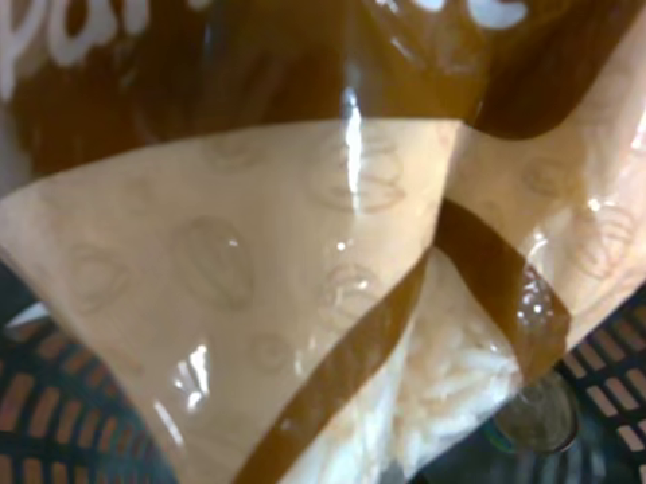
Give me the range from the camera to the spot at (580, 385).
about 38.5 centimeters
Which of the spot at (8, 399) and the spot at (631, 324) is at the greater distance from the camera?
the spot at (631, 324)
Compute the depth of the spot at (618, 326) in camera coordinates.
about 33.5 centimeters
